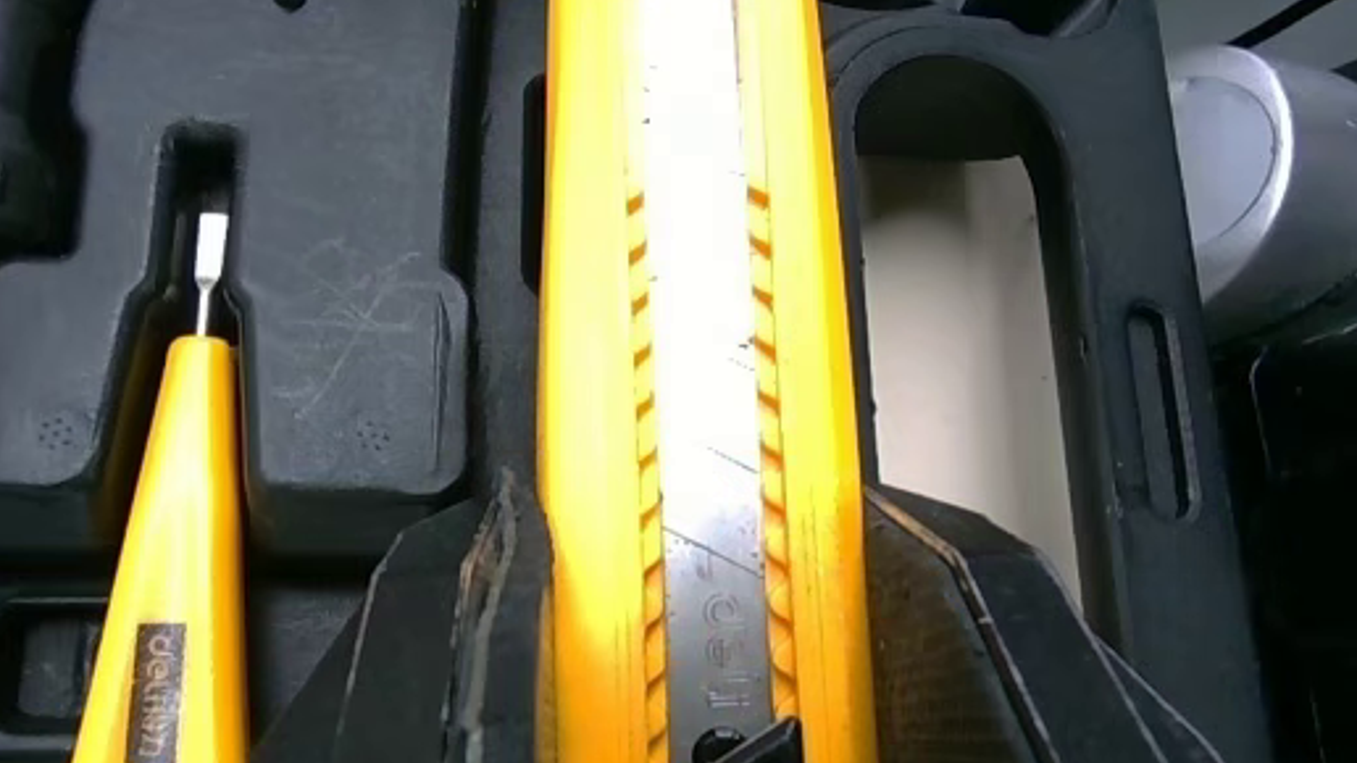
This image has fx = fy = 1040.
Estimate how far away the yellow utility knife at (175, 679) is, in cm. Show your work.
True size ≈ 1.5 cm
Endpoints: (95, 661), (246, 696)
Apparent size = sqrt((246 - 95)^2 + (696 - 661)^2) = 155 px
Depth = focal length * true size / apparent size = 1040 * 1.5 / 155 = 10.1 cm
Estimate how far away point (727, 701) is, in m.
0.09
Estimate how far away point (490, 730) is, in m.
0.06
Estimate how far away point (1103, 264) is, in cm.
13.1
